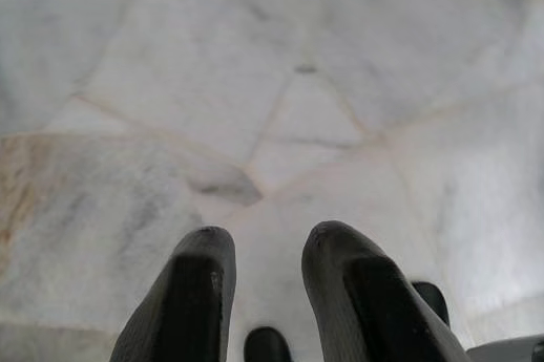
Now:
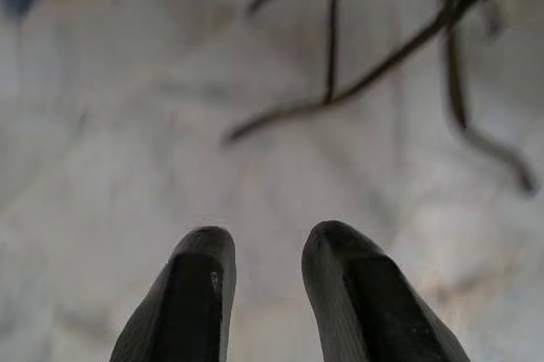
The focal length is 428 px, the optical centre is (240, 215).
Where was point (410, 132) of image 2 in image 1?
out of view
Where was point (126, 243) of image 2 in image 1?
[238, 92]
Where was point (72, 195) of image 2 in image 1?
[158, 57]
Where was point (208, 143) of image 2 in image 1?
out of view
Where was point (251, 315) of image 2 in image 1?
[397, 128]
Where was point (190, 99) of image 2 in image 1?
out of view
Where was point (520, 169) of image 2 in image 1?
out of view
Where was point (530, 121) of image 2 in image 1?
out of view
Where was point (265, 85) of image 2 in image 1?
out of view
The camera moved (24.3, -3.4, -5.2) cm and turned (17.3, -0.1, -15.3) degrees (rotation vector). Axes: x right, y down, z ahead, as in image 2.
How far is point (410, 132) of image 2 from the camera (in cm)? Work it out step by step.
Match in image 1: out of view, so can't triangulate
Estimated depth ≈ 93.4 cm
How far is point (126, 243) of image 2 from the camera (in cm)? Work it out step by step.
Match in image 1: (238, 92)
Lens distortion: small
With the camera's turn undone = (238, 92) rotated by (-17.3, 0.1, 15.3) degrees = (253, 227)
Shift in x = 253 - 126 = 127 px
Pixels from centre = 253 - 240 = 13 px
Depth = (focal length · move right - pixels from centre · move ahead) / shift = (428 · 24.3 - 13 · (-5.2)) / 127 = (10400.4 - (-67.6)) / 127 = 10468 / 127 = 82.4 cm
